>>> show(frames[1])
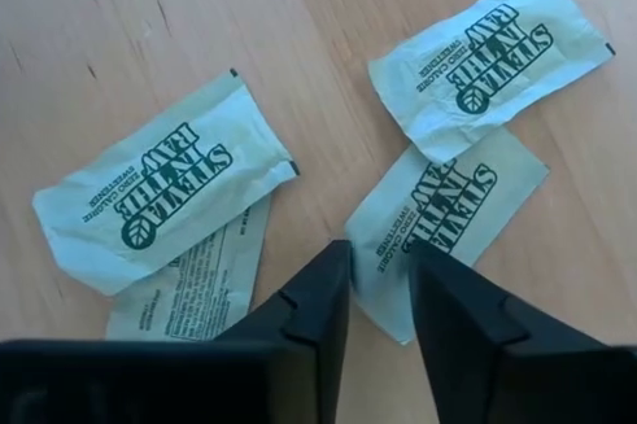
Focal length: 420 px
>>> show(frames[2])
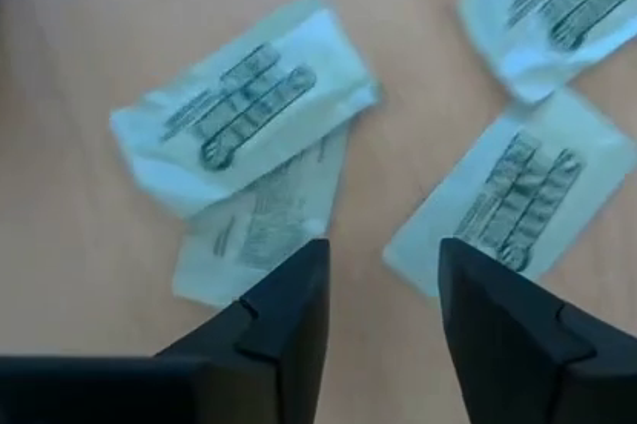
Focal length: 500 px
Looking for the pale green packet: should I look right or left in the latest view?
left
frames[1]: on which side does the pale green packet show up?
left
